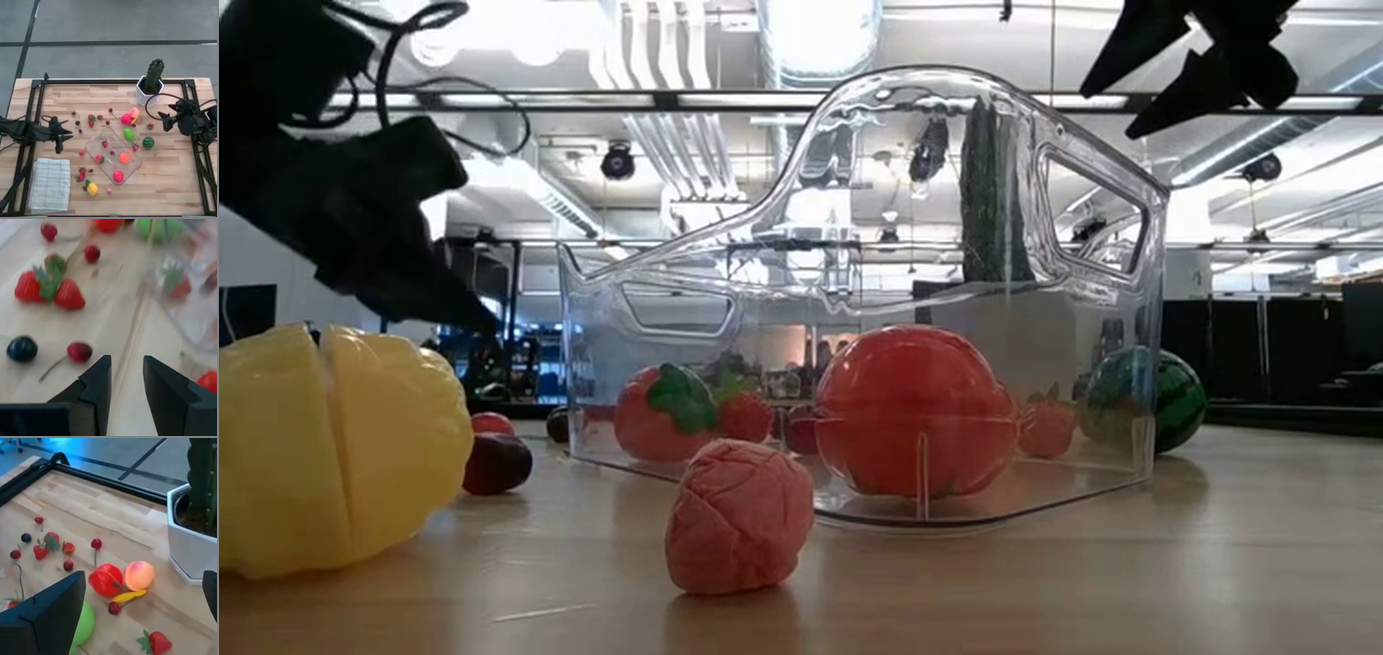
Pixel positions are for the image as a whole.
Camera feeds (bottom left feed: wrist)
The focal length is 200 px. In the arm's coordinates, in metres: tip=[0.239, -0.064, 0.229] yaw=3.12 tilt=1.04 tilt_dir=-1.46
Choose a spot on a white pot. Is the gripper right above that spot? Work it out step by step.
White pot: at (216, 528)
Going straight down, the gripper lands at: (171, 654)
Offset right in the image ≈ 0.084 m
Offset up in the image ≈ 0.135 m
Image right, in the arm's axes = (cos(yaw), sin(yaw)) = (cos(3.12), sin(3.12)) = (-1.000, 0.022)
Image up, in the arm's axes = (-sin(yaw), cos(yaw)) = (-0.022, -1.000)
Move = offset right * image right + offset up * image up = 0.084 * (-1.000, 0.022) + 0.135 * (-0.022, -1.000) = (-0.087, -0.133) m
Goal = tip + move = (0.239, -0.064) + (-0.087, -0.133) = (0.152, -0.197) m
Distance to move = sqrt((-0.087)^2 + (-0.133)^2) = 0.159 m
Lined up (within 0.02 m)? 0.159 >= 0.02, so no
